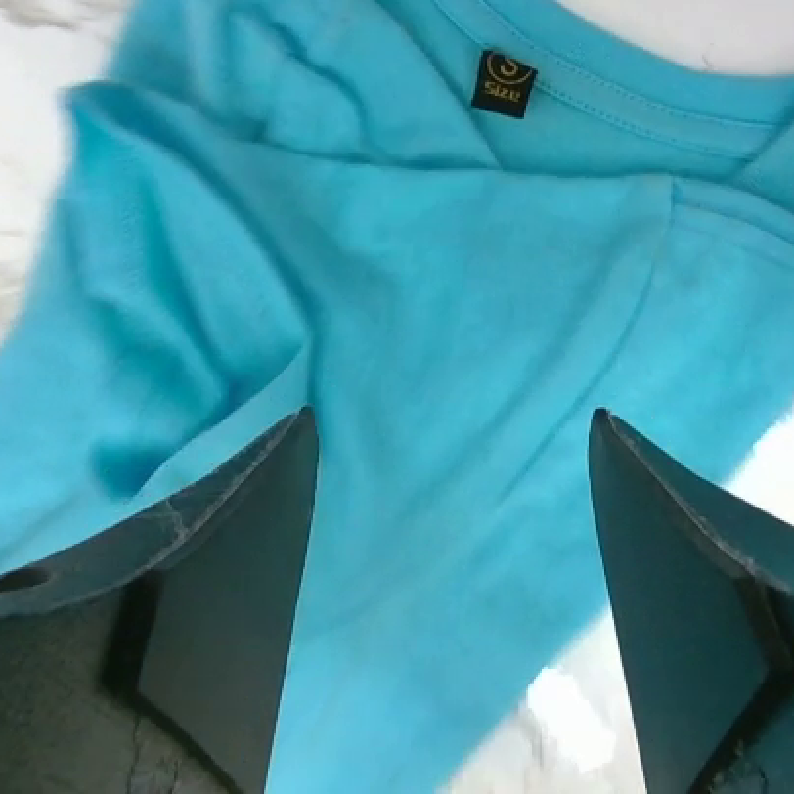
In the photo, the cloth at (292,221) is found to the left of the gripper.
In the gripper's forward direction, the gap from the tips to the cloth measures 8.9cm.
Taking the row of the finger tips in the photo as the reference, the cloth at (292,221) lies above it.
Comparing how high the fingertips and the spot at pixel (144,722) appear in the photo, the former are higher.
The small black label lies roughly 11.3cm from the fingertips.
